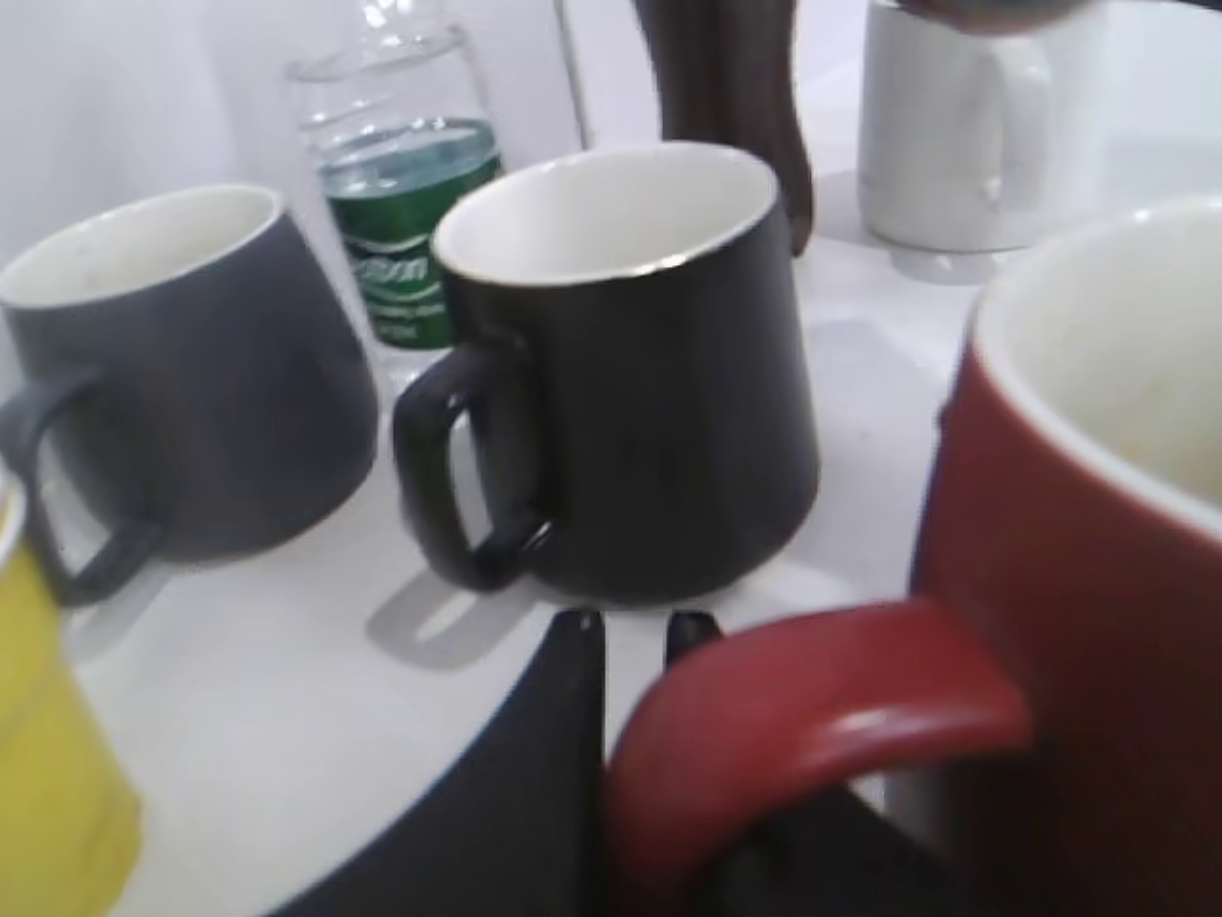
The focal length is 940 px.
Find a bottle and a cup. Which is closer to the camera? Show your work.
Bottle: at (392, 109), depth: about 27.4 cm
Cup: at (625, 367), depth: about 19.5 cm
Comparison: 19.5 < 27.4
Closer to the camera: cup
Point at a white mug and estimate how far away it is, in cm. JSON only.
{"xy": [982, 134], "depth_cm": 32.2}
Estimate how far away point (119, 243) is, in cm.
28.5
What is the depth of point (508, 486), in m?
0.22
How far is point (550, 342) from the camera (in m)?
0.19
